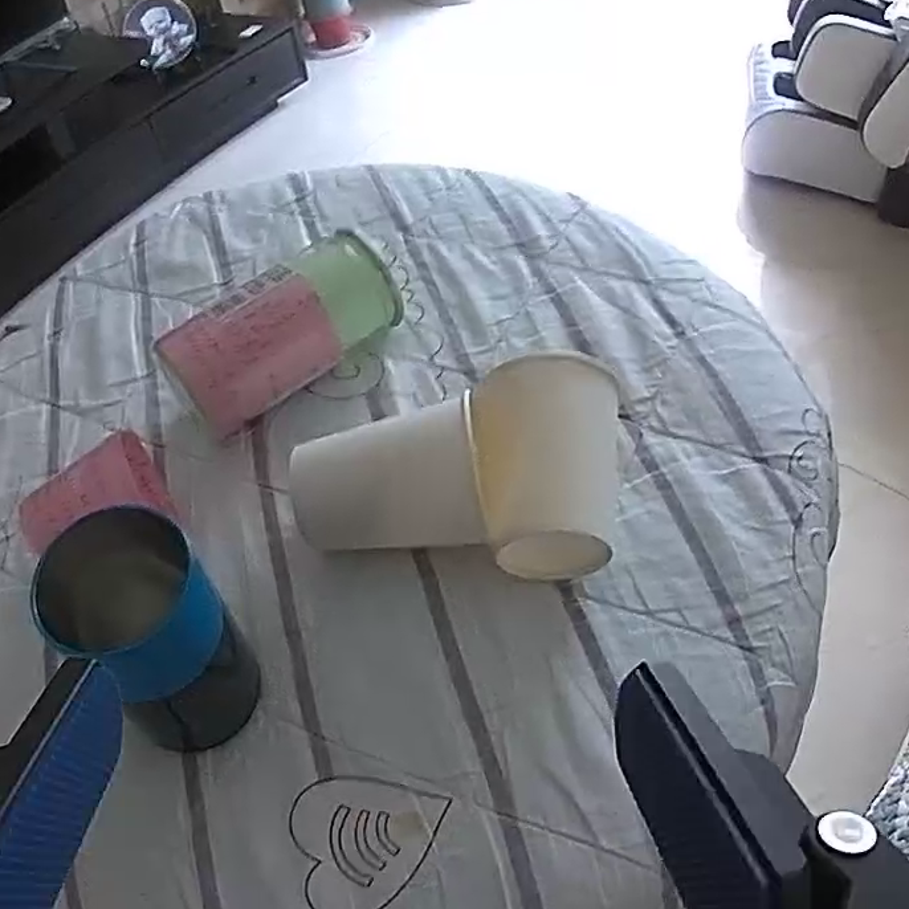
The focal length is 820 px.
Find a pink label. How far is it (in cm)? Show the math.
Position in the image: (281, 333)
Edge pixels: (185, 390), (324, 306)
Apparent size = sqrt((324 - 185)^2 + (390 - 306)^2) = 162 px
True size ≈ 8.6 cm
Distance from the camera = focal length * true size / apparent size = 820 * 8.6 / 162 = 43.5 cm
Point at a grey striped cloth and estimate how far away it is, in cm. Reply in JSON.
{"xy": [513, 750], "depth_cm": 32.3}
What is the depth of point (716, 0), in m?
2.257
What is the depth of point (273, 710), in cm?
35.1
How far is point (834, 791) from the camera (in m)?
0.878
